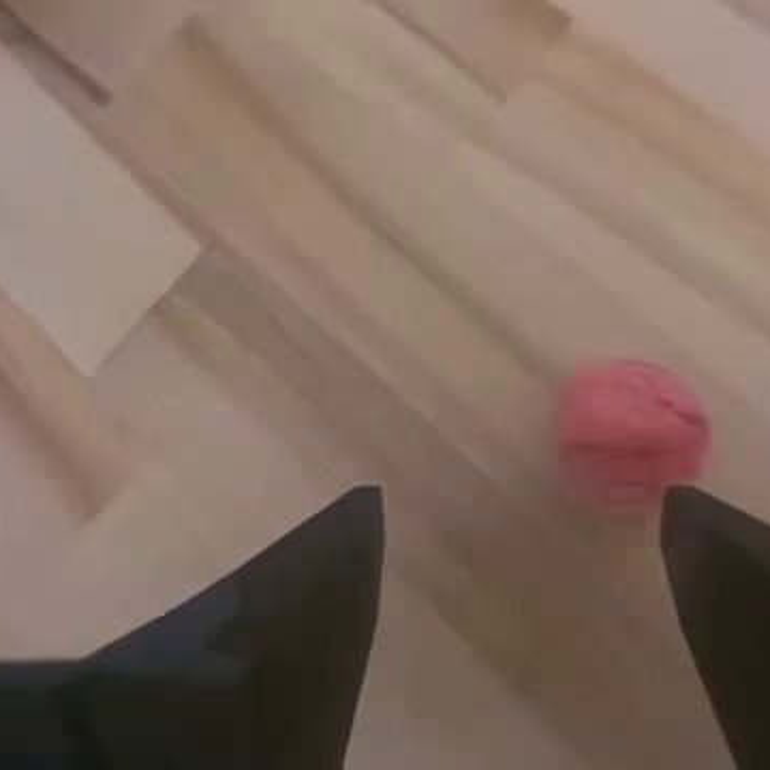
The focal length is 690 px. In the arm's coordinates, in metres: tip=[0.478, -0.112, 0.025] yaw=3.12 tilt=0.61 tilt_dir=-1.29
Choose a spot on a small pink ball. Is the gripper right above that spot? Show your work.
Small pink ball: at (632, 413)
Going straight down, the gripper lands at: (551, 512)
Offset right in the picture ≈ 0.016 m
Offset up in the picture ≈ 0.017 m
Picture right, in the arm's axes = (cos(yaw), sin(yaw)) = (cos(3.12), sin(3.12)) = (-1.000, 0.022)
Picture up, in the arm's axes = (-sin(yaw), cos(yaw)) = (-0.022, -1.000)
Move = offset right × picture right + offset up × picture up = 0.016 × (-1.000, 0.022) + 0.017 × (-0.022, -1.000) = (-0.016, -0.017) m
Target = tip + move = (0.478, -0.112) + (-0.016, -0.017) = (0.462, -0.129) m
Length of the move = √((-0.016)² + (-0.017)²) = 0.023 m
Lined up (within 0.02 m)? 0.023 ≥ 0.02, so no
